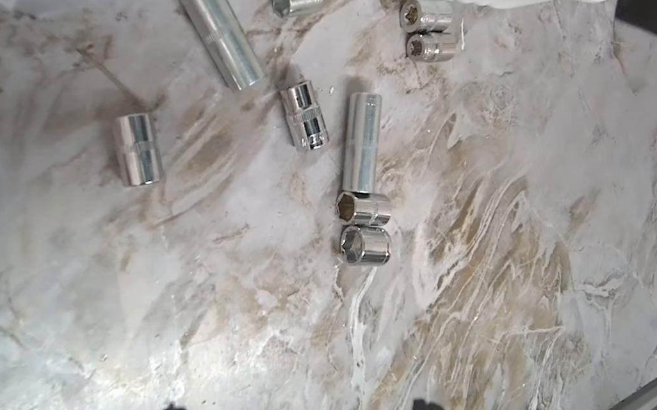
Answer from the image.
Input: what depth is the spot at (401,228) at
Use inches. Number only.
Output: 10.1
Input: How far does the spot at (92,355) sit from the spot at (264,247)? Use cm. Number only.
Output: 8.1
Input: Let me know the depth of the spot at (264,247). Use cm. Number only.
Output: 20.6
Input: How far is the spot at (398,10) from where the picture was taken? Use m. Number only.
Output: 0.240
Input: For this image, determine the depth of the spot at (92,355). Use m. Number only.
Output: 0.166
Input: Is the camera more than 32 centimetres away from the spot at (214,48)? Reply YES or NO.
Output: NO
